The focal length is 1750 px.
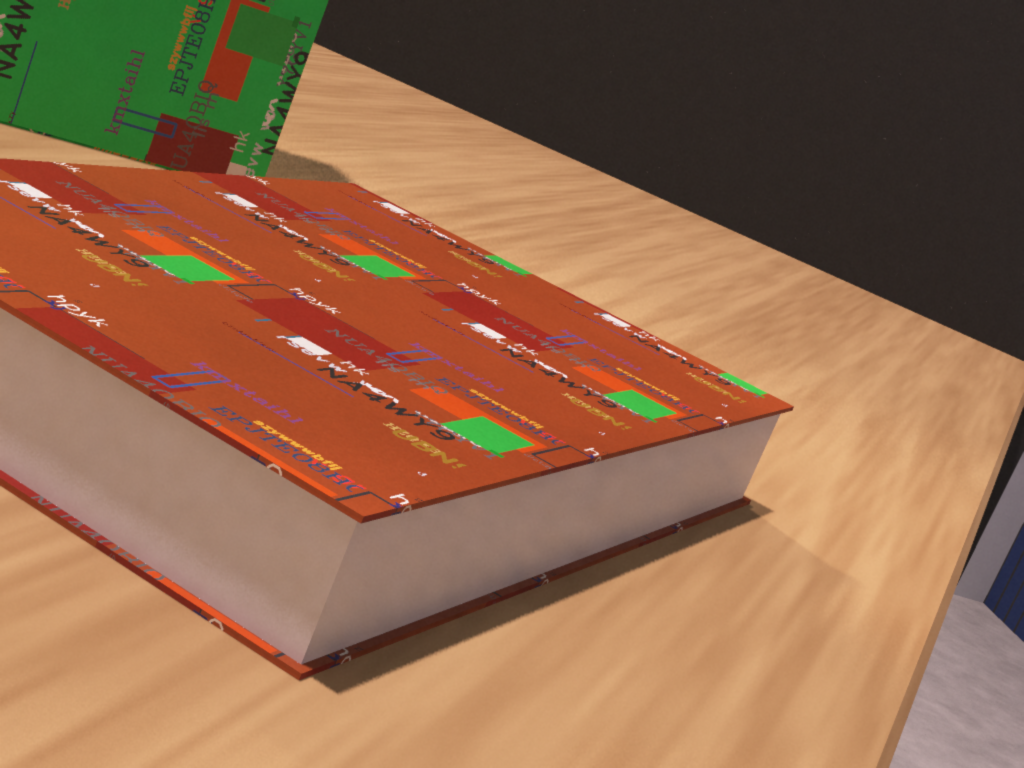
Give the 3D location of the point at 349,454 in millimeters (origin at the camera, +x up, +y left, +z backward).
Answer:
(-9, 22, -232)

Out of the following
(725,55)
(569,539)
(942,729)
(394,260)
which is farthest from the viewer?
(942,729)

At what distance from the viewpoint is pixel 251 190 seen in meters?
0.362

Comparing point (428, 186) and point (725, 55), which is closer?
point (428, 186)

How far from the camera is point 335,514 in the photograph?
0.217 m

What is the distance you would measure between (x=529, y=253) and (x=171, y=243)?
0.257m

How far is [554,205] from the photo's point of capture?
65.7cm

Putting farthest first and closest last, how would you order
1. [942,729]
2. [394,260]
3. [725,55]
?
1. [942,729]
2. [725,55]
3. [394,260]

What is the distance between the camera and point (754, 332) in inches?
22.39

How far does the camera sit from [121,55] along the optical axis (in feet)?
1.451

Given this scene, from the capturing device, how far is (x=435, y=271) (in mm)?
357

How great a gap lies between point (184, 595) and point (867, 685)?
127 mm

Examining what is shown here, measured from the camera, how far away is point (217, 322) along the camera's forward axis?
0.265m

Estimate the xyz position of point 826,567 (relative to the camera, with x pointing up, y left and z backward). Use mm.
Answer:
(-37, -63, -352)

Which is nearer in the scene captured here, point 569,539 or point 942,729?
point 569,539

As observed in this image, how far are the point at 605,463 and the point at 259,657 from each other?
0.083 m

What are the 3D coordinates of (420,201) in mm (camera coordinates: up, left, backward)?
(58, 29, -558)

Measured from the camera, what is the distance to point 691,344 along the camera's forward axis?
511 mm

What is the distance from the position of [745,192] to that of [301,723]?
60.2 centimetres

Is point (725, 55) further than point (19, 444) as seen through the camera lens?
Yes

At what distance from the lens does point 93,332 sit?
23.8 cm

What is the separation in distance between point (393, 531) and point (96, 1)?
25.3 centimetres
